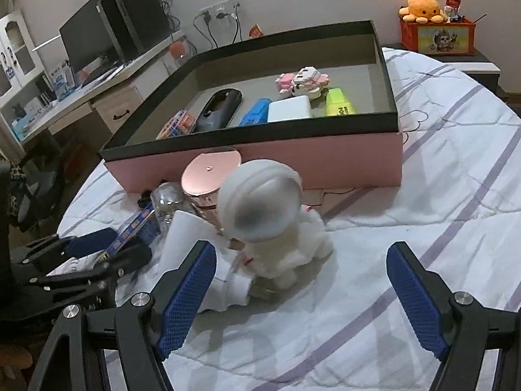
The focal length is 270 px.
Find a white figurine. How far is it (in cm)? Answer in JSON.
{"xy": [262, 210], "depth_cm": 12.3}
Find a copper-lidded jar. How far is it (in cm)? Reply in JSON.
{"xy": [204, 175], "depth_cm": 16.1}
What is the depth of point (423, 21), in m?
0.879
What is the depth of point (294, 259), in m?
0.135
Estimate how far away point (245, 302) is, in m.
0.131
